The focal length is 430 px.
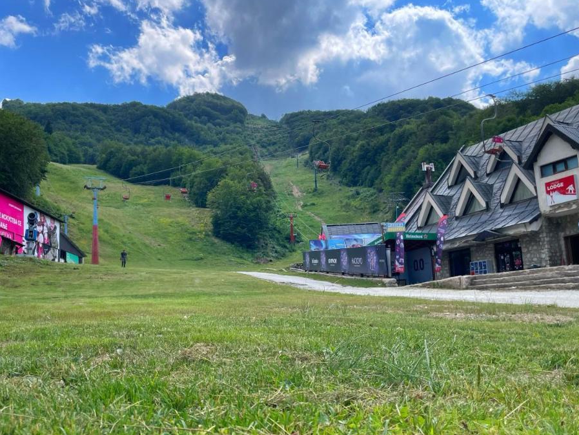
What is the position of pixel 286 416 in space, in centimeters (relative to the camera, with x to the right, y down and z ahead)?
(-2, 101, 213)

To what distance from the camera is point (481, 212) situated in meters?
28.0

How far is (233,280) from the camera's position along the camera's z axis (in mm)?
28144

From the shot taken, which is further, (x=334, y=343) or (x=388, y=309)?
(x=388, y=309)

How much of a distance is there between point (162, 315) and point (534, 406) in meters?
7.12

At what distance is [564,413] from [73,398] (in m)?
2.71

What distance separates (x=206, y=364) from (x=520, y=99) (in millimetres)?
75866

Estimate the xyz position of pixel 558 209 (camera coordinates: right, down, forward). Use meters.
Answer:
(13.08, -0.31, 22.46)

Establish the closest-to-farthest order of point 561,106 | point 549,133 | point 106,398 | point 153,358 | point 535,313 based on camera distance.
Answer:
point 106,398 → point 153,358 → point 535,313 → point 549,133 → point 561,106

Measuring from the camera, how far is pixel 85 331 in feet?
18.0

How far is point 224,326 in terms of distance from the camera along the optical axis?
242 inches

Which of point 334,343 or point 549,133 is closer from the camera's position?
point 334,343

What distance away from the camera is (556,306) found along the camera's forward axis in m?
10.8

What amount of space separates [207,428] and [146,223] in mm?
73780

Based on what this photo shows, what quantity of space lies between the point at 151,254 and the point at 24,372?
194 feet

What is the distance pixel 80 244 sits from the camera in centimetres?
5639

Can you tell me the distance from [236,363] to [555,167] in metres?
24.5

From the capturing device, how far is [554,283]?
58.6 ft

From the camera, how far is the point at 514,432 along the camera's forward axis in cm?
205

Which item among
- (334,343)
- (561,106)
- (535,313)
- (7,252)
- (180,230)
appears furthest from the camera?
(180,230)

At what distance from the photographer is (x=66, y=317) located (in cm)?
810

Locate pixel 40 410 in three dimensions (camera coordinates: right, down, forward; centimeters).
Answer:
(-131, 101, 211)

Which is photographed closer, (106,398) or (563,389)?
(106,398)
